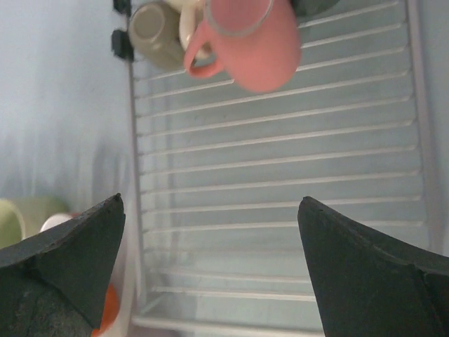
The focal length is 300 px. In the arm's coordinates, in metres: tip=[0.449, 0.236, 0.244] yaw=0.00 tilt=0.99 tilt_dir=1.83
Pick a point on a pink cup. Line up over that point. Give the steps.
Pink cup: pixel (247, 28)
Where the gripper would land: (280, 191)
Error right in the image ≈ -0.001 m
Error up in the image ≈ 0.126 m
Image right, in the arm's axes = (cos(yaw), sin(yaw)) = (cos(0.00), sin(0.00)) = (1.000, 0.000)
Image up, in the arm's axes = (-sin(yaw), cos(yaw)) = (0.000, 1.000)
Move = error right × image right + error up × image up = -0.001 × (1.000, 0.000) + 0.126 × (0.000, 1.000) = (-0.001, 0.126) m
Goal = tip + move = (0.449, 0.236) + (-0.001, 0.126) = (0.448, 0.362) m
Length of the move = √((-0.001)² + 0.126²) = 0.126 m
Lined up to begin with (within 0.02 m)? 0.126 ≥ 0.02, so no
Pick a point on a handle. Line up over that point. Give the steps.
Handle: pixel (203, 71)
Where the gripper would land: (280, 191)
Error right in the image ≈ -0.067 m
Error up in the image ≈ 0.126 m
Image right, in the arm's axes = (cos(yaw), sin(yaw)) = (cos(0.00), sin(0.00)) = (1.000, 0.000)
Image up, in the arm's axes = (-sin(yaw), cos(yaw)) = (0.000, 1.000)
Move = error right × image right + error up × image up = -0.067 × (1.000, 0.000) + 0.126 × (0.000, 1.000) = (-0.067, 0.126) m
Goal = tip + move = (0.449, 0.236) + (-0.067, 0.126) = (0.382, 0.362) m
Length of the move = √((-0.067)² + 0.126²) = 0.143 m
Lined up to begin with (within 0.02 m)? 0.143 ≥ 0.02, so no
